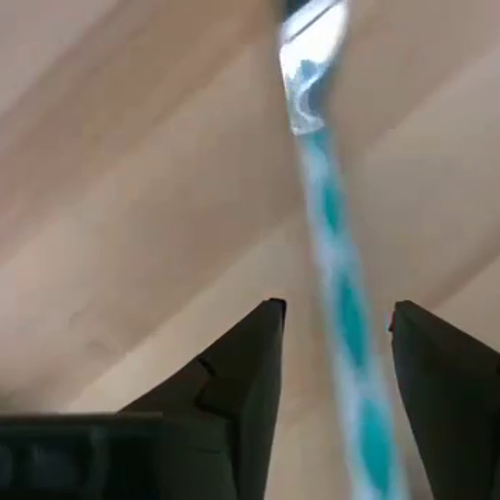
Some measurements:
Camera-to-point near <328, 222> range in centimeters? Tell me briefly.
About 12.9 cm from the camera.

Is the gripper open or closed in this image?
Open

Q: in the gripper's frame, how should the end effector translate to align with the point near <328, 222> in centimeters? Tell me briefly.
Just 0.4 cm left and 1.7 cm up.

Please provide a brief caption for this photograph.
Patterned-handled utensil on a wooden surface

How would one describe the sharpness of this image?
Somewhat blurry

